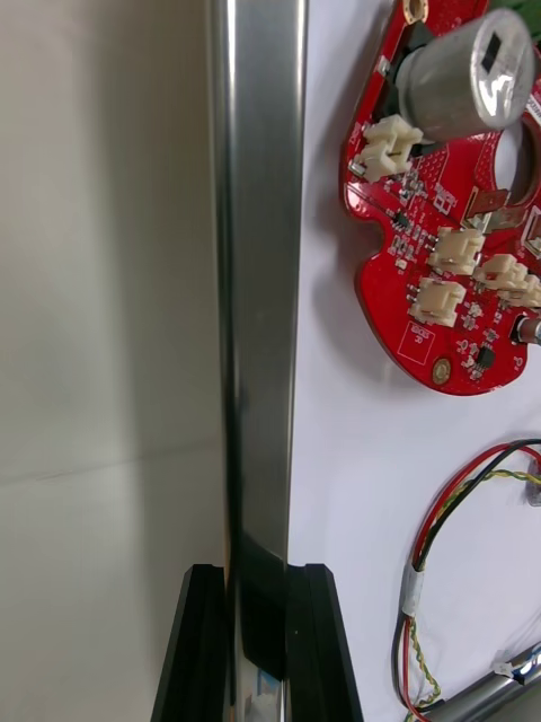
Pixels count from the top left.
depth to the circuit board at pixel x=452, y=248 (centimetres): 11.8
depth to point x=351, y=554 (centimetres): 16.6
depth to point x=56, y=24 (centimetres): 7.6
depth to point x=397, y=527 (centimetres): 17.0
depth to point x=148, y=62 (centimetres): 8.3
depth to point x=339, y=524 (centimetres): 15.7
